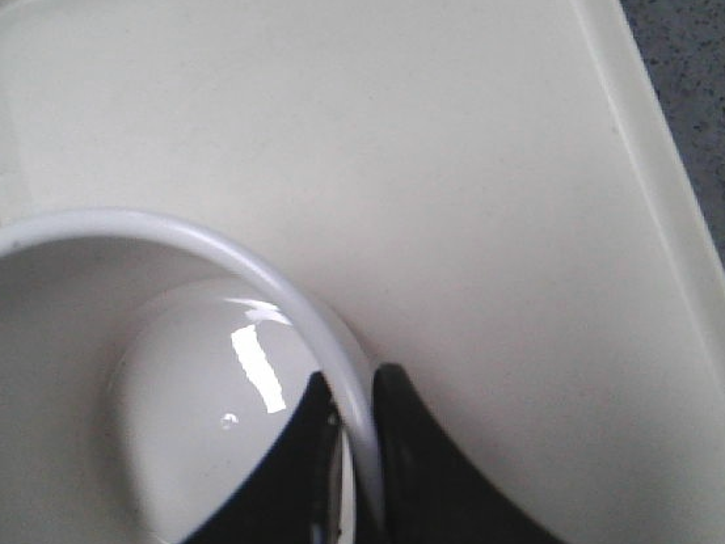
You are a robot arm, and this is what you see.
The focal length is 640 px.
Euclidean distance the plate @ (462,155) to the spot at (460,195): 0.5 in
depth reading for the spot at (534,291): 8.0 in
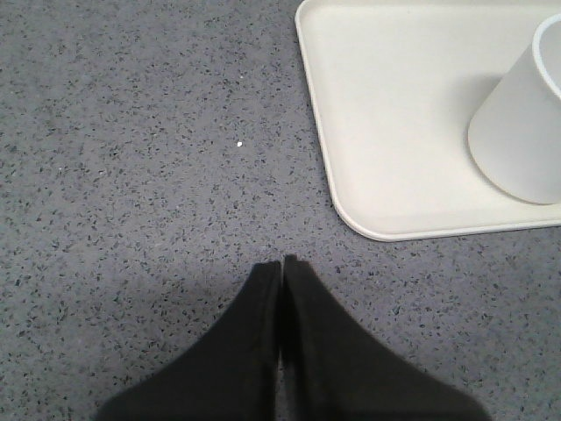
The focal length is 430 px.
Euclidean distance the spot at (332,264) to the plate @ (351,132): 4.0 in
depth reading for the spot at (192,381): 2.5 in
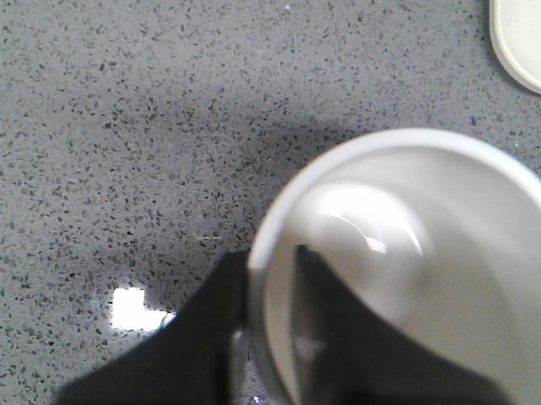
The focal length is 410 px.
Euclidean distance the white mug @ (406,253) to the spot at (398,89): 3.2 in
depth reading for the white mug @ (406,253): 6.8 in
